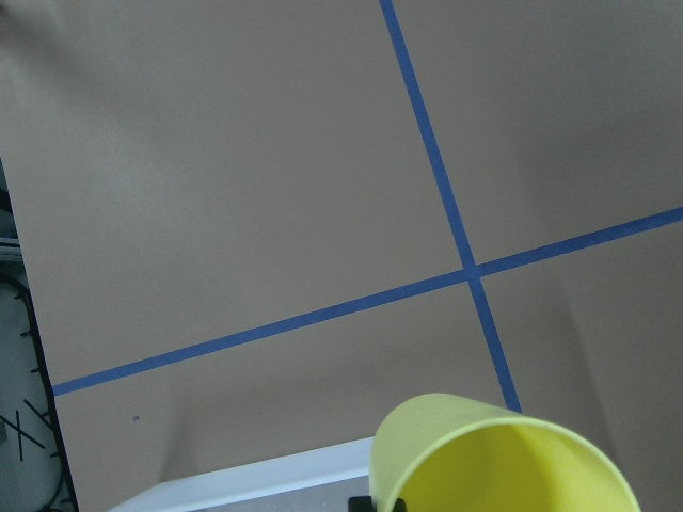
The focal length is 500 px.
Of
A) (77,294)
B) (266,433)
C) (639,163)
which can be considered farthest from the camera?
(77,294)

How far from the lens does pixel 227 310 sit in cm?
39.7

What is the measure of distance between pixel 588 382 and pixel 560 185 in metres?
0.142

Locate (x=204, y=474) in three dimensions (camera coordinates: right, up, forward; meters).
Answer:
(-0.109, -0.171, 0.395)

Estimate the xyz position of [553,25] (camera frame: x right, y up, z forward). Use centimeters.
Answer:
(15.3, 17.0, 36.0)

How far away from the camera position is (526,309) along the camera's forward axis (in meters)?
0.358

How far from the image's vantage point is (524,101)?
0.362 m

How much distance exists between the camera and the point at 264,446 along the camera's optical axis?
38.9cm

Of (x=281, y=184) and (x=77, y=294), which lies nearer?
(x=281, y=184)

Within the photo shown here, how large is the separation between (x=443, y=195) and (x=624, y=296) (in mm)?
145

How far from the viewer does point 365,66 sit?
15.05 inches

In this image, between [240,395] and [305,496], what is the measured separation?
0.302ft

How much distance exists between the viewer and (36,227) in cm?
42.8

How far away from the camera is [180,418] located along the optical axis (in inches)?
15.81

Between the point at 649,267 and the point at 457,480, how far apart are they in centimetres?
22.4

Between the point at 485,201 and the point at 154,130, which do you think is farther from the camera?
the point at 154,130

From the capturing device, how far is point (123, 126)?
1.365 feet

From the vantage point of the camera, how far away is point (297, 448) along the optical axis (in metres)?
0.384

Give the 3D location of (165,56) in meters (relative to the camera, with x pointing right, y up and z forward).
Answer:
(-0.146, 0.168, 0.411)

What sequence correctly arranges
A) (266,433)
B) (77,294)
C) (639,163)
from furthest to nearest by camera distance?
1. (77,294)
2. (266,433)
3. (639,163)

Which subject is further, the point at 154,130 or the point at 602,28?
the point at 154,130

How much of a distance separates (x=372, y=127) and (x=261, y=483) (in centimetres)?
28.7

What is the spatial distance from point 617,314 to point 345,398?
20.5 cm
